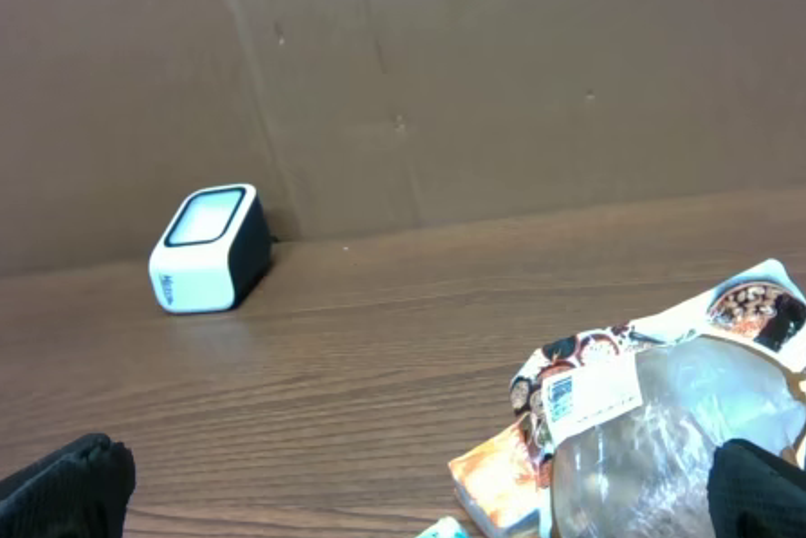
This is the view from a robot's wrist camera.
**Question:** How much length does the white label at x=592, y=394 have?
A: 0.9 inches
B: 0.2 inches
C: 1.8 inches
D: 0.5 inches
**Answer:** C

